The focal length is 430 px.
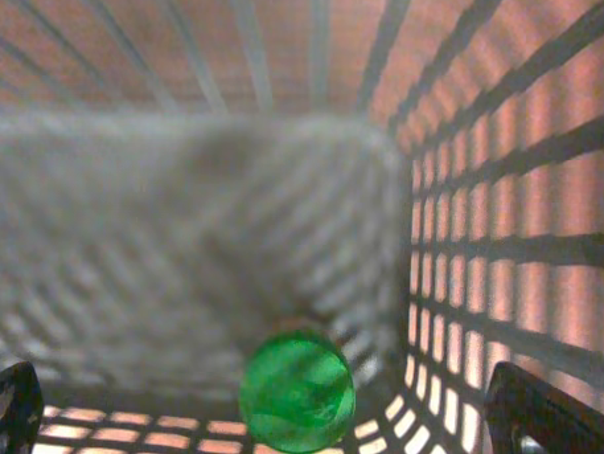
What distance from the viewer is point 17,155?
338 millimetres

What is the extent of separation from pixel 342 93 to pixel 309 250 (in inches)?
4.62

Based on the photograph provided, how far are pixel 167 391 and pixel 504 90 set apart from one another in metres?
0.302

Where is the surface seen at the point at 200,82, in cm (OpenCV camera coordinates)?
(-7.0, -9.9, 28.9)

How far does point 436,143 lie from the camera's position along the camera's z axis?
267 millimetres

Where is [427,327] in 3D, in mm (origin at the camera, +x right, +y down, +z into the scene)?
(78, 63, 276)

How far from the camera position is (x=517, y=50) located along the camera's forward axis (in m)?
0.177

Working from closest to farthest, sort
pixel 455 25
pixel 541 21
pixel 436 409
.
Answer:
pixel 541 21 < pixel 455 25 < pixel 436 409

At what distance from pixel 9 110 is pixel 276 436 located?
31.2cm

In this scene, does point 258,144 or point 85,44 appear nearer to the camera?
point 85,44

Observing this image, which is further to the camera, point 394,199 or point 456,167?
point 394,199

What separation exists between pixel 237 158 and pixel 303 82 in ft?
0.277

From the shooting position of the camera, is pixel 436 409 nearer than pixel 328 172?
Yes

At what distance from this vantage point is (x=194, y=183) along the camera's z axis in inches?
13.24

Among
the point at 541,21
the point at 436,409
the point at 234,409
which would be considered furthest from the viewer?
the point at 234,409

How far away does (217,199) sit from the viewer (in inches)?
13.20

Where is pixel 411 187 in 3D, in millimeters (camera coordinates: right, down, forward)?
(78, -29, 316)

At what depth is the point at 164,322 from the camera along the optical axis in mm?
332

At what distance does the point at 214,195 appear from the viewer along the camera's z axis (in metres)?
0.335

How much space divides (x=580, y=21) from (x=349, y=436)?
266mm

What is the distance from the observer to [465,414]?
0.219 meters

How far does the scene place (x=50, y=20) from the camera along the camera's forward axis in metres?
0.212

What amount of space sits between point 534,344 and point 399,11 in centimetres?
15.2
